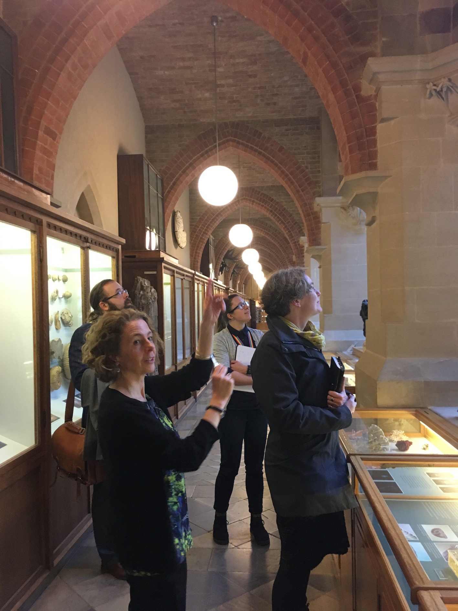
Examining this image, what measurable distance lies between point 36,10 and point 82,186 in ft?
6.73

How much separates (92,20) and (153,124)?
453cm

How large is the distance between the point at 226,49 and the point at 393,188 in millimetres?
5267

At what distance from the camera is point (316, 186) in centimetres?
1005

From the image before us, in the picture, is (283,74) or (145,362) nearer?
(145,362)

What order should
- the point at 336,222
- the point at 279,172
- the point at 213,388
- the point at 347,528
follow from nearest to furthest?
the point at 213,388, the point at 347,528, the point at 336,222, the point at 279,172

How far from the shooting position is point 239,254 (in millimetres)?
22828

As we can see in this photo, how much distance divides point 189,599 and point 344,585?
811 millimetres

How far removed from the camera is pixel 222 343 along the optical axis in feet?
9.48

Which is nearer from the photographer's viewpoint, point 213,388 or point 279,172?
point 213,388

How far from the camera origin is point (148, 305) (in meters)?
5.55

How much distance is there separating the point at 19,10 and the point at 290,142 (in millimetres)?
6293

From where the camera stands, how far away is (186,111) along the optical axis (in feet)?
29.9

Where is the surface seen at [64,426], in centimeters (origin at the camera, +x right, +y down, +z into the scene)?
(-92, 68, 248)

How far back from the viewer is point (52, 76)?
15.7ft

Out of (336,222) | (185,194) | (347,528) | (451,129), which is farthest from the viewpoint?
(185,194)

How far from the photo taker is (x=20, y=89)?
186 inches

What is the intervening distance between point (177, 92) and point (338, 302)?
508 cm

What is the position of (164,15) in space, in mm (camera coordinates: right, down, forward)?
(-968, -4319, 6594)

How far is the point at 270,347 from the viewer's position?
170 centimetres

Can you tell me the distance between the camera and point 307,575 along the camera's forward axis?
1.73 meters

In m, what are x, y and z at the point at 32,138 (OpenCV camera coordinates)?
(-2.10, -1.78, 4.71)
